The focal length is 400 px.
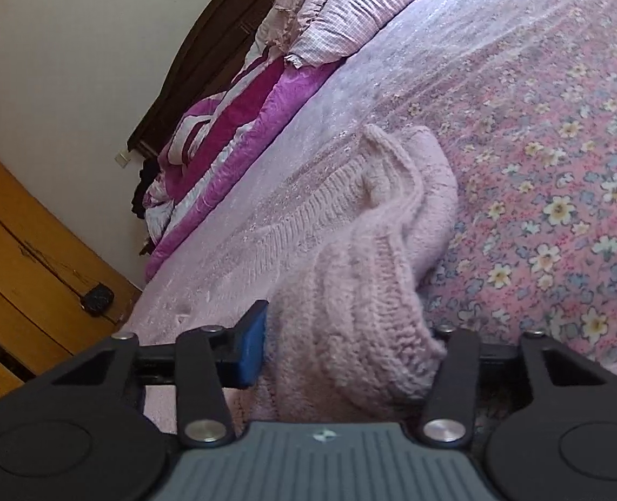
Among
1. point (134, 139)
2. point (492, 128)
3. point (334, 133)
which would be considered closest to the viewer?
point (492, 128)

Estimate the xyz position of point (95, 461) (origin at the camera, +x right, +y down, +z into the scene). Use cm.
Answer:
(-3.1, 3.2, 4.8)

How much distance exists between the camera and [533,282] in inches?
4.18

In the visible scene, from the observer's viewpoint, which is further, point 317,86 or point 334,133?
point 317,86

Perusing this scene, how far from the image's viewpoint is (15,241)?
2.234m

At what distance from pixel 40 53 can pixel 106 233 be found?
1.338 m

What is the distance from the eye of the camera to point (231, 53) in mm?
1861

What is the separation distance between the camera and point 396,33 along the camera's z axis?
2.413ft

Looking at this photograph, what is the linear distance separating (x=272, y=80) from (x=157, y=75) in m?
0.955

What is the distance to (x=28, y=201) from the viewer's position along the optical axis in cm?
247.2

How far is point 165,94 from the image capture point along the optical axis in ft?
6.605

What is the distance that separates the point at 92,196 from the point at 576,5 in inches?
111.84

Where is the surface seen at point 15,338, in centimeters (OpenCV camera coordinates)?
(-170.5, 55.3, 187.5)

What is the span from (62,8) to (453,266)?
2.688 metres

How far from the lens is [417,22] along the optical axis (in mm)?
644

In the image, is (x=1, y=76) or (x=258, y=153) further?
(x=1, y=76)

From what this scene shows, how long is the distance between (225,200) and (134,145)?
1542 millimetres

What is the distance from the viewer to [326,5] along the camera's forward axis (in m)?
1.000

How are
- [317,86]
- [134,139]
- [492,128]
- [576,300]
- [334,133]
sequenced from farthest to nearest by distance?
[134,139]
[317,86]
[334,133]
[492,128]
[576,300]

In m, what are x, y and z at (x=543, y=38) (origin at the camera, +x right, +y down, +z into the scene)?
(0.145, -0.128, 0.194)

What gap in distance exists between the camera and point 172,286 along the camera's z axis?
76.4 centimetres

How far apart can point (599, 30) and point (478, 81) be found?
0.306ft

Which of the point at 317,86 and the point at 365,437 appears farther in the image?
the point at 317,86
